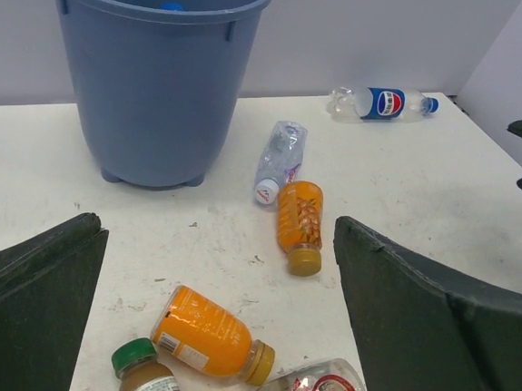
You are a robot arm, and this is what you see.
**If a cord tied at the lens exactly reached the orange bottle located at 300,196, would it be too short for the Pepsi bottle located at 359,104?**
yes

**If a depth cutoff kept only the closer of the orange bottle located at 300,196 and the Pepsi bottle located at 359,104, would the orange bottle located at 300,196 be cut out?**
no

